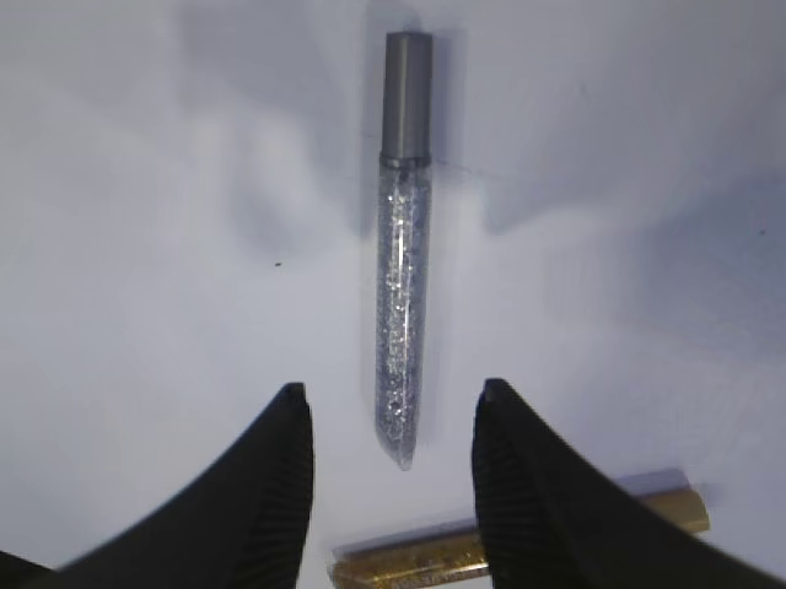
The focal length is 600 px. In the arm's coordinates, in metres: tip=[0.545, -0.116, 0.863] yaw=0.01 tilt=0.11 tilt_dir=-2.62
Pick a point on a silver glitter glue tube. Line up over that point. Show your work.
Silver glitter glue tube: at (400, 284)
Where the gripper would land: (404, 272)
Offset right in the image: about -0.001 m
Offset up in the image: about -0.004 m
Image right, in the arm's axes = (cos(yaw), sin(yaw)) = (cos(0.01), sin(0.01)) = (1.000, 0.010)
Image up, in the arm's axes = (-sin(yaw), cos(yaw)) = (-0.010, 1.000)
Move = offset right * image right + offset up * image up = -0.001 * (1.000, 0.010) + (-0.004) * (-0.010, 1.000) = (-0.001, -0.004) m
New position = tip + move = (0.545, -0.116) + (-0.001, -0.004) = (0.544, -0.120) m
Length of the move = sqrt((-0.001)^2 + (-0.004)^2) = 0.004 m
Lined up to begin with (within 0.02 m)? 0.004 < 0.02, so yes
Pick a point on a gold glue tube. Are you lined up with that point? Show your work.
Gold glue tube: at (440, 560)
Where the gripper would land: (404, 272)
Offset right in the image: about 0.015 m
Offset up in the image: about -0.108 m
Image right, in the arm's axes = (cos(yaw), sin(yaw)) = (cos(0.01), sin(0.01)) = (1.000, 0.010)
Image up, in the arm's axes = (-sin(yaw), cos(yaw)) = (-0.010, 1.000)
Move = offset right * image right + offset up * image up = 0.015 * (1.000, 0.010) + (-0.108) * (-0.010, 1.000) = (0.016, -0.108) m
New position = tip + move = (0.545, -0.116) + (0.016, -0.108) = (0.561, -0.224) m
Length of the move = sqrt(0.016^2 + (-0.108)^2) = 0.109 m
Lined up (within 0.02 m)? 0.109 >= 0.02, so no
